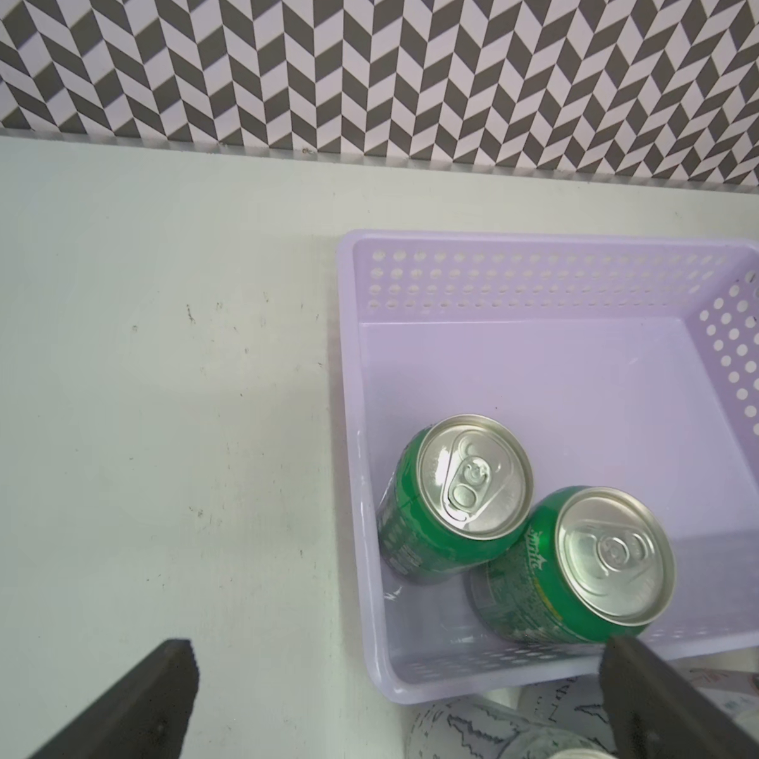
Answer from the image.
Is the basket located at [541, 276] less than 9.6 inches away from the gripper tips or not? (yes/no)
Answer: No
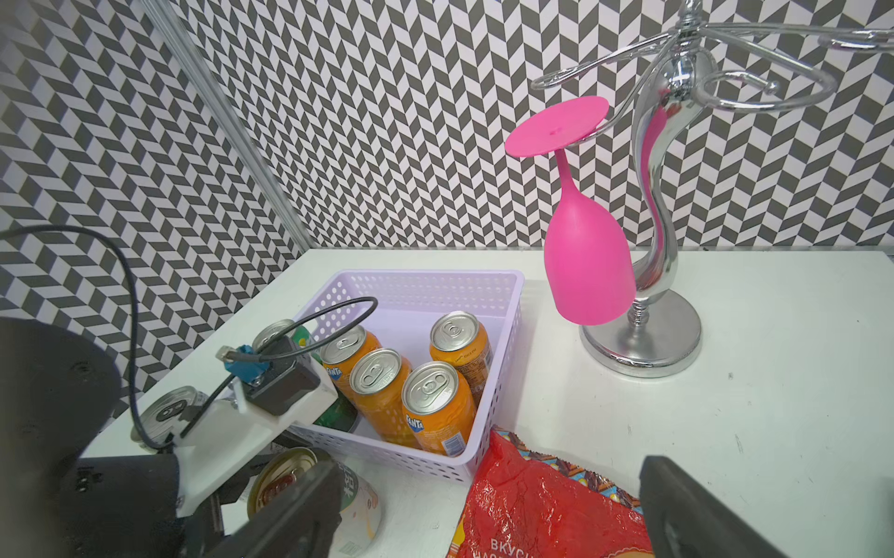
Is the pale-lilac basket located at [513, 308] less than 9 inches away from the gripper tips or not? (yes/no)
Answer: No
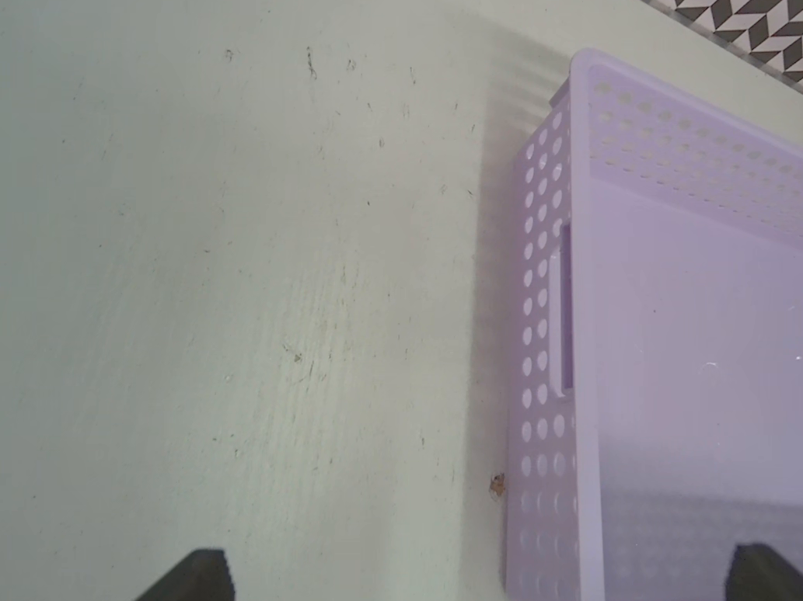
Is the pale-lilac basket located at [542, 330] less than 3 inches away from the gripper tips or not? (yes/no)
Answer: No
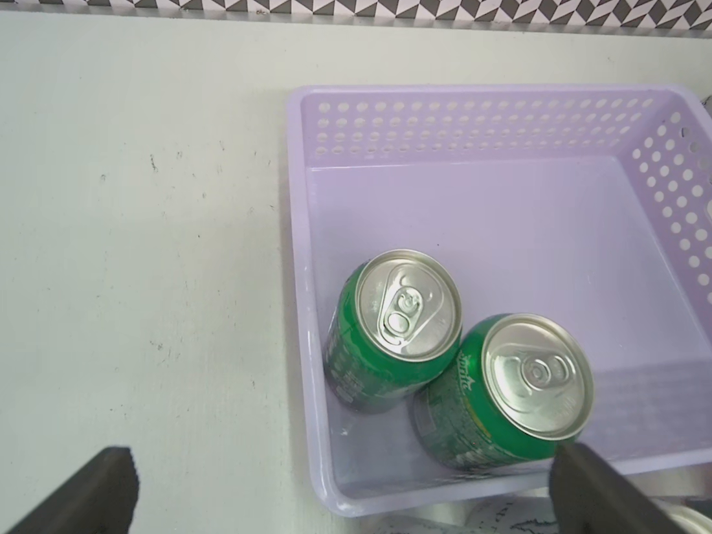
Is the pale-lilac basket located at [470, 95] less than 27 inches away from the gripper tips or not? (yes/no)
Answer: Yes
